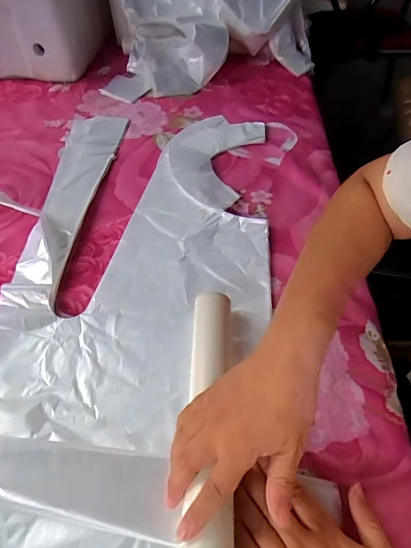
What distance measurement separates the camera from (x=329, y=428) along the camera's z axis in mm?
363

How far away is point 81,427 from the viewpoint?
36.5 centimetres

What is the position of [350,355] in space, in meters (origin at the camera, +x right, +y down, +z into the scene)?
(0.150, 0.083, 0.404)

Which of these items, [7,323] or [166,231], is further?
[166,231]

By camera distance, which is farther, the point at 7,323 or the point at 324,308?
the point at 7,323

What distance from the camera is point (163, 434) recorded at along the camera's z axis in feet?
1.172

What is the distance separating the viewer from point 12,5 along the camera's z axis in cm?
75.4

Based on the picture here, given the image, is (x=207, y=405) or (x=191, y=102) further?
(x=191, y=102)

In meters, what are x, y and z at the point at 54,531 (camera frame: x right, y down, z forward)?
(-0.119, 0.201, 0.317)

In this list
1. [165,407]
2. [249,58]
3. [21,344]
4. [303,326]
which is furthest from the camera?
[249,58]

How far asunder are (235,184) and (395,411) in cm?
35.5

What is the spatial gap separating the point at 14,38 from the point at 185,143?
41.5 cm

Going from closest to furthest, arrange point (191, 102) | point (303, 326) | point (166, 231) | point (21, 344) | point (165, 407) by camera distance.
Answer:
1. point (303, 326)
2. point (165, 407)
3. point (21, 344)
4. point (166, 231)
5. point (191, 102)

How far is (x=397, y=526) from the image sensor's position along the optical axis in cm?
32.2

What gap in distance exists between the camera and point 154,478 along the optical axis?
334 millimetres

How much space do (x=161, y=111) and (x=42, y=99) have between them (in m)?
0.238

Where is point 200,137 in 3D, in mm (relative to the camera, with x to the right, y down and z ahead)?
(-8, -233, 632)

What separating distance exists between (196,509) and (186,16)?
830 mm

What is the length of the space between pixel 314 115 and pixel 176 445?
0.609 meters

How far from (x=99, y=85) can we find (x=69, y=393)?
0.636 m

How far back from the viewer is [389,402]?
38.1cm

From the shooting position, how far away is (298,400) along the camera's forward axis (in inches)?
10.95

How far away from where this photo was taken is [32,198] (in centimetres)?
57.2
